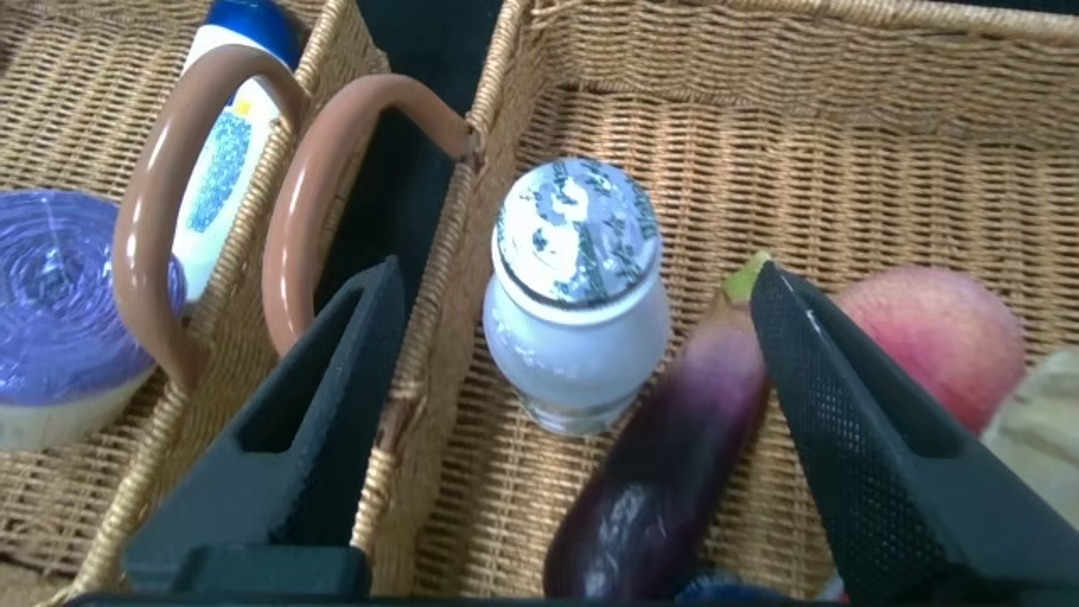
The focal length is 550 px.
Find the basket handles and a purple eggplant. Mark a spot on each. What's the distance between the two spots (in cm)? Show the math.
Basket handles: pixel (299, 220), depth: about 13.9 cm
Purple eggplant: pixel (675, 456), depth: about 18.5 cm
Offset in the image plane: about 12.9 cm
Depth offset = 18.5 - 13.9 = 4.6 cm
Straight-line distance = sqrt(offset in the image plane^2 + depth offset^2) = sqrt(12.9^2 + 4.6^2) = 13.7 cm
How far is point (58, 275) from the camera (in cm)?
15.7
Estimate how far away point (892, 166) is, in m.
0.269
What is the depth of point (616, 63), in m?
0.277
